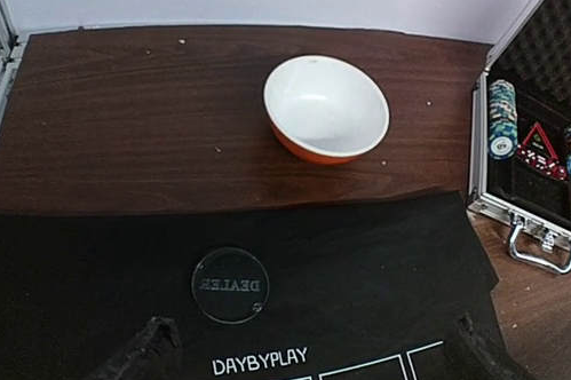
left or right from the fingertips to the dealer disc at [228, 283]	left
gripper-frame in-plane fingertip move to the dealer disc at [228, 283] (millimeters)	left by 66, down by 126
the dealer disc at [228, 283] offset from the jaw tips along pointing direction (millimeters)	147
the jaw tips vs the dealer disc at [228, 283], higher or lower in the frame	lower
